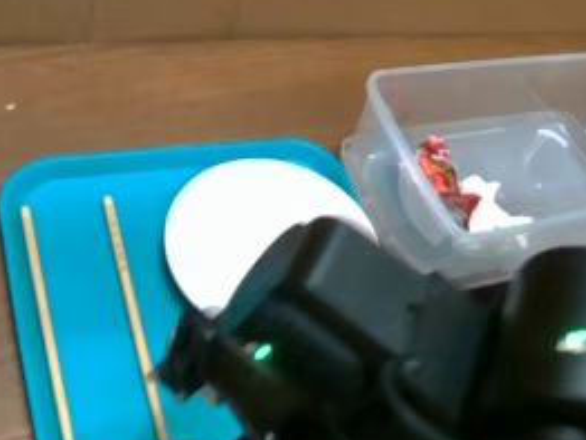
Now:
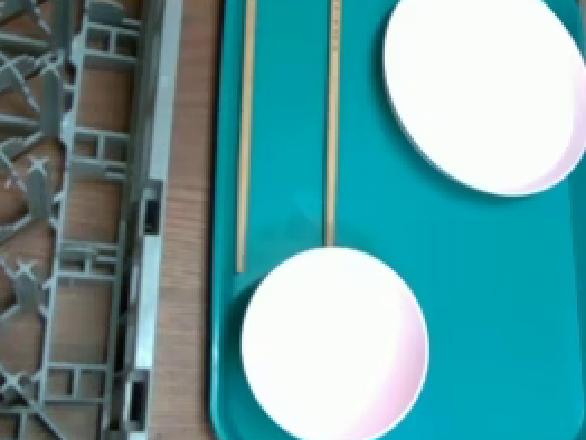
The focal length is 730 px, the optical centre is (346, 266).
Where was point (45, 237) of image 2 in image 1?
out of view
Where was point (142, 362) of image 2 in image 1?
out of view
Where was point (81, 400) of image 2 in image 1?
out of view
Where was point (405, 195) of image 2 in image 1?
hidden
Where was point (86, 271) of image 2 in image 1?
out of view
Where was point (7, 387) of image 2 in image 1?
out of view
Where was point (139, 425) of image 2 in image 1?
out of view
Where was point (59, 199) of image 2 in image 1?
out of view
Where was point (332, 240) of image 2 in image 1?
out of view
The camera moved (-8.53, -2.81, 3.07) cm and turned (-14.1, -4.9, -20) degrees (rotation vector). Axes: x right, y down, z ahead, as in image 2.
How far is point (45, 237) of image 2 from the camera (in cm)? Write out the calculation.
Match in image 1: out of view, so can't triangulate
Depth by eye: about 42.8 cm
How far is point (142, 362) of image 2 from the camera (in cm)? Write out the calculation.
Match in image 1: out of view, so can't triangulate
Depth by eye: about 34.3 cm
